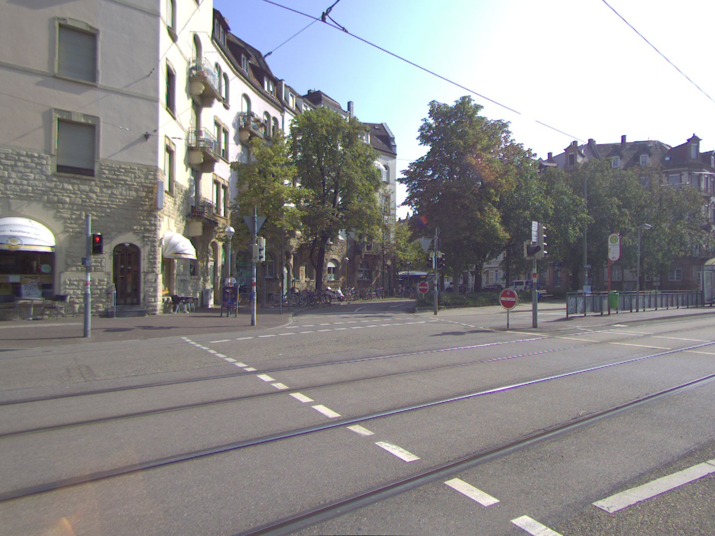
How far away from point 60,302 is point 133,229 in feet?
11.9

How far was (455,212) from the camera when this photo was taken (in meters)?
27.9

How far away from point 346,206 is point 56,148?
20292 mm

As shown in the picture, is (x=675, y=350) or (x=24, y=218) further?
(x=24, y=218)

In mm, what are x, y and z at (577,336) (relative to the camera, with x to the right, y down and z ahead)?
(5814, 1731, 11536)

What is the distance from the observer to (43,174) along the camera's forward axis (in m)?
16.0

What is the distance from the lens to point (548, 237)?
34303 millimetres

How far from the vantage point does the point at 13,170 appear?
1550 centimetres

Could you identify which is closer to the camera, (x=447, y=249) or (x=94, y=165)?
(x=94, y=165)

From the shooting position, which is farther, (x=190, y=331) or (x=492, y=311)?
(x=492, y=311)

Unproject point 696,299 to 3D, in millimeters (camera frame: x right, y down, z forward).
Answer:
(20369, 1809, 26260)

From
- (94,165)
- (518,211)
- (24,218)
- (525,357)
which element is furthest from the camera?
(518,211)

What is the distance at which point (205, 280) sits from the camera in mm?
25103

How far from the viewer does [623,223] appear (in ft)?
133

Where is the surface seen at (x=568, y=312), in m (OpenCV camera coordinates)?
(8.79, 1.80, 18.21)

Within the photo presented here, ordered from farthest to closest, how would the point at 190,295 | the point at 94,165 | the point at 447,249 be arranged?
1. the point at 447,249
2. the point at 190,295
3. the point at 94,165

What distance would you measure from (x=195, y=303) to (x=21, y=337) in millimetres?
12063

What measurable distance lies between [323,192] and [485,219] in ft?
37.5

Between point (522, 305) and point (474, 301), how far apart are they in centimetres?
276

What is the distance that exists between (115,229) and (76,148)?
3.20 meters

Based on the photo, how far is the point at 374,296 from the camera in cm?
4043

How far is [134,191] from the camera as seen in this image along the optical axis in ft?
58.2

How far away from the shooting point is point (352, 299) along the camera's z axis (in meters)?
36.5
